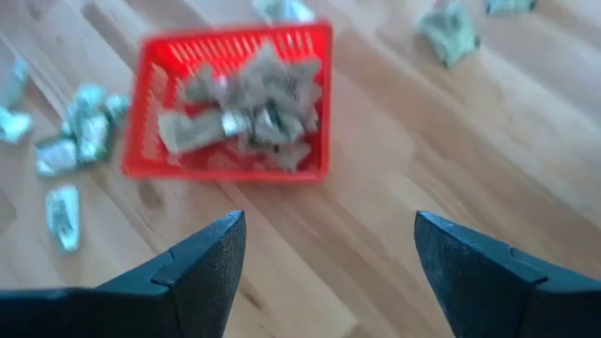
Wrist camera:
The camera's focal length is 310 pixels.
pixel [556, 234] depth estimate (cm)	21.1
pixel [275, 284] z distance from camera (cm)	24.5
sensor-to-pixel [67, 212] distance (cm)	29.2
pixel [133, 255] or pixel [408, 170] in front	pixel [408, 170]
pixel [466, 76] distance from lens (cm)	24.2
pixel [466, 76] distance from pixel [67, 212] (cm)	38.1
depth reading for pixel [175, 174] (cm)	23.0
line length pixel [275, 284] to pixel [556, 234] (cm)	20.7
